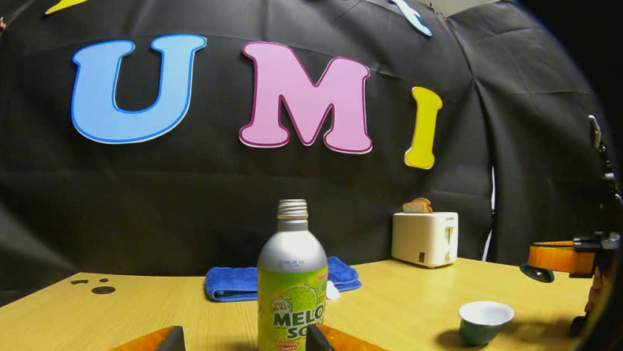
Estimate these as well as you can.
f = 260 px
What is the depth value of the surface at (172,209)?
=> 48.1 centimeters
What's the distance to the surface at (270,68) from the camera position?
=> 55.3 centimeters
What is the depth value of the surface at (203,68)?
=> 49.1 centimeters
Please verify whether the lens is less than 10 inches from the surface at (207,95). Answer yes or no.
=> no
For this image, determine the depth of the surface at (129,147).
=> 42.9 centimeters
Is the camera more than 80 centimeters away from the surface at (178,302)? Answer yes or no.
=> no
